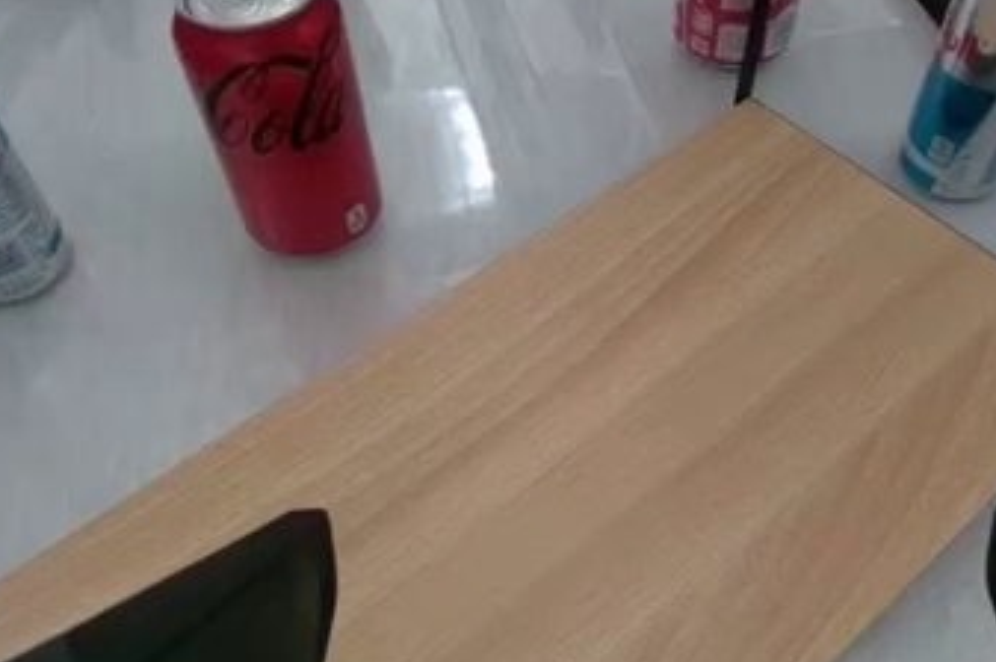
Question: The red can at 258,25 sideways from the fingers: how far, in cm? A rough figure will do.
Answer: 12 cm to the left

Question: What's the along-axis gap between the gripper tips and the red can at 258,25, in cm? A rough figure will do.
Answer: 28 cm

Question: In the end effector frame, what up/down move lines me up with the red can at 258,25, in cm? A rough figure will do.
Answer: 6 cm up

